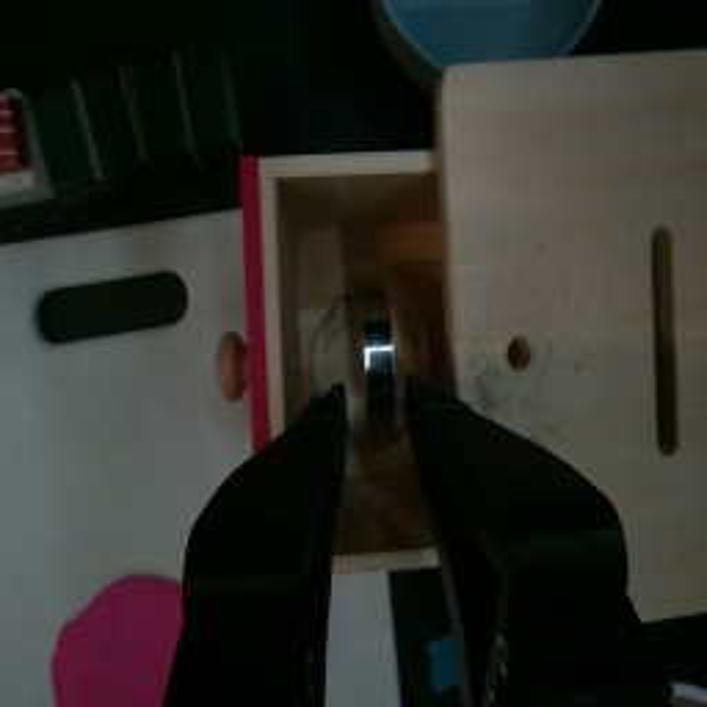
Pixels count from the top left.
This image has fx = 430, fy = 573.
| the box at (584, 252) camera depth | 157 mm |
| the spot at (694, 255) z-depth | 161 mm |
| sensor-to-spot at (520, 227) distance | 155 mm |
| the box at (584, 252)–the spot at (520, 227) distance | 25 mm |
